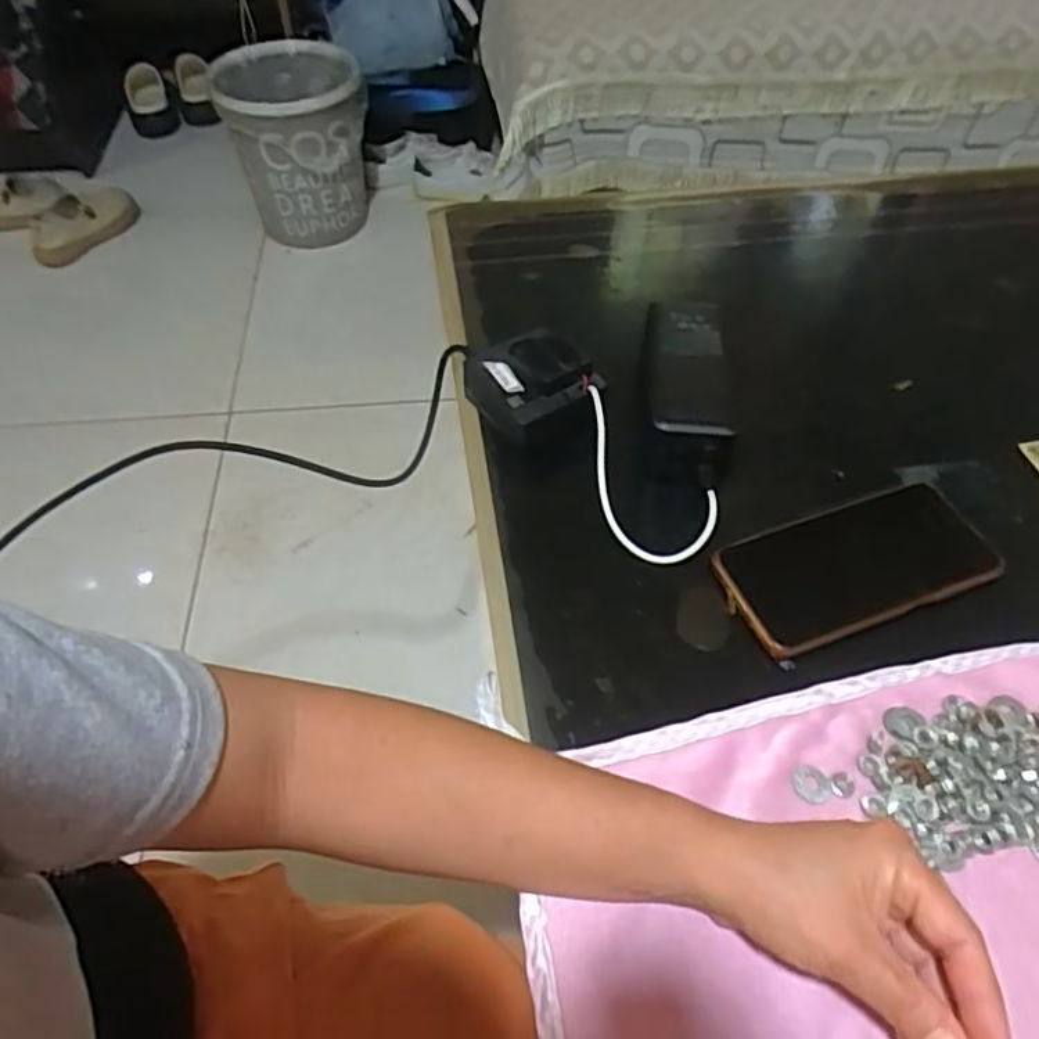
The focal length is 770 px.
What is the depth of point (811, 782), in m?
0.384
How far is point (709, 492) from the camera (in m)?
0.476
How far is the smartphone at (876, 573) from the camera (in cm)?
45.6
